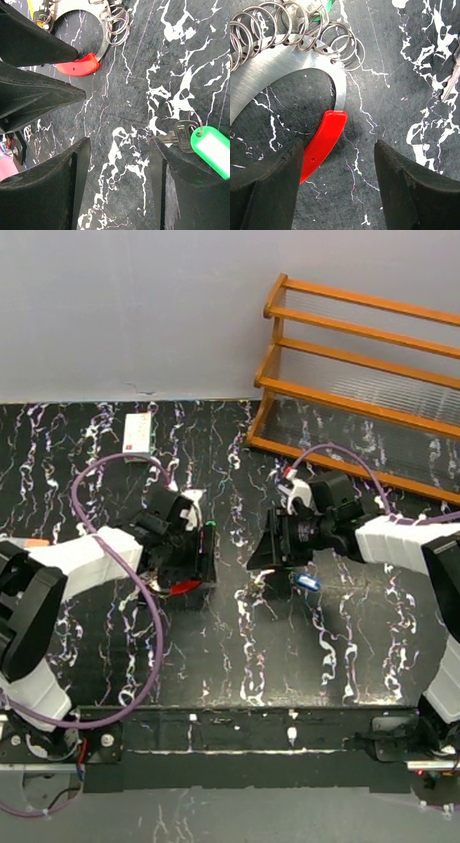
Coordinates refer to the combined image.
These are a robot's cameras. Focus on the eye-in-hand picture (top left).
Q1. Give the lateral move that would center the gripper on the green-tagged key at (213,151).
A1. Estimate: 63 millimetres right.

